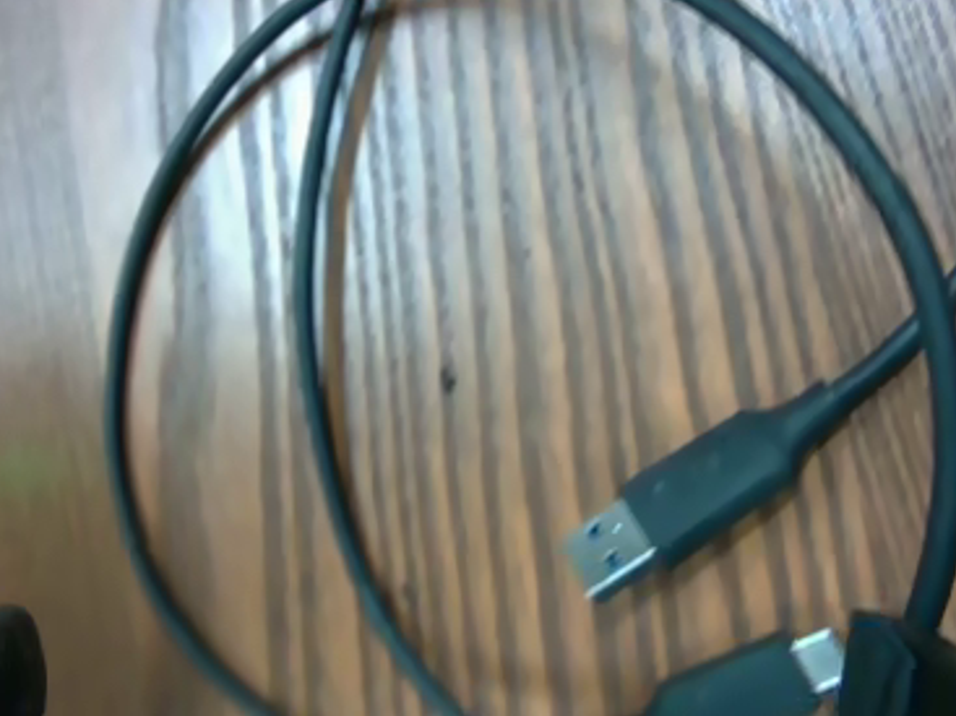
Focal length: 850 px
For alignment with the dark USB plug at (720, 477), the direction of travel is right.
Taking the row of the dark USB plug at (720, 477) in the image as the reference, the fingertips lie below it.
